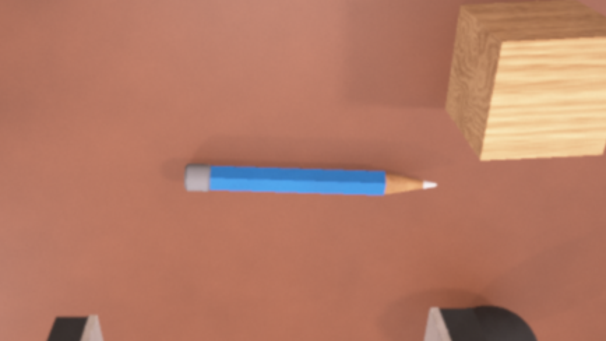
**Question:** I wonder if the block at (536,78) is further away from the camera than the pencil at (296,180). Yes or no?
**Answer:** no

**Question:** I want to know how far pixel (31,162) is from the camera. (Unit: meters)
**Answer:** 0.225

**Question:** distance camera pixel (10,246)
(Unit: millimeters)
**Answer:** 245

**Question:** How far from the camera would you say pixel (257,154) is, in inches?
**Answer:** 9.1

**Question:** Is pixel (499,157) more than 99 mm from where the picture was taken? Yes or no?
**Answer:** yes

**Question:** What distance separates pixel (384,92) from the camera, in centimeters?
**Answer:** 22.3

